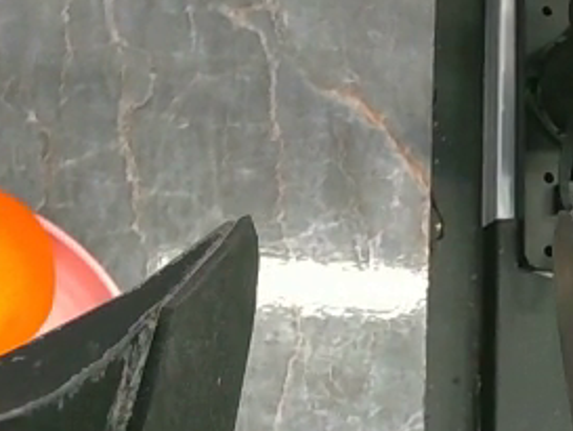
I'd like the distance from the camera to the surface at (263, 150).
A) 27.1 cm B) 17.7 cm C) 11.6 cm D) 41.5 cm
D
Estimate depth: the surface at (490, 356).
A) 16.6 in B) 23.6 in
A
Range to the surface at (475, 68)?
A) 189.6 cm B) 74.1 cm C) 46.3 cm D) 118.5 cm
C
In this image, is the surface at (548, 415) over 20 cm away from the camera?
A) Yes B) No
A
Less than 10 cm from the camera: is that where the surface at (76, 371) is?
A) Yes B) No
A
